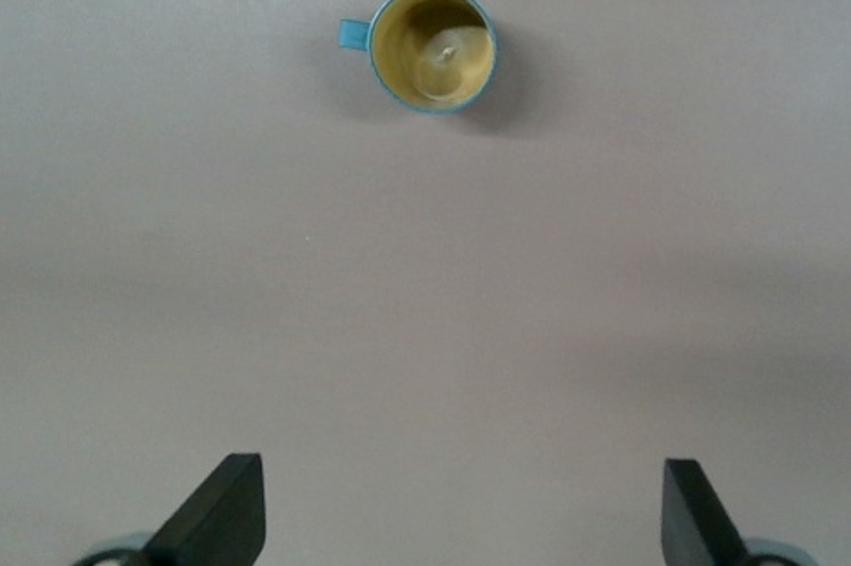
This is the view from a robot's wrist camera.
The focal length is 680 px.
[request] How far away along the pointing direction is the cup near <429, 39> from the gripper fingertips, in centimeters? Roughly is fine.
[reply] approximately 38 centimeters
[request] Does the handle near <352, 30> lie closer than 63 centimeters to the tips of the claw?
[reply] yes
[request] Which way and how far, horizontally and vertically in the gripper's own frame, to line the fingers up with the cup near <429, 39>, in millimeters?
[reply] left by 51 millimeters; up by 161 millimeters
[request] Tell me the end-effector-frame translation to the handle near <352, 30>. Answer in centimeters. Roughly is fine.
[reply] left by 9 centimeters; up by 15 centimeters; forward by 30 centimeters
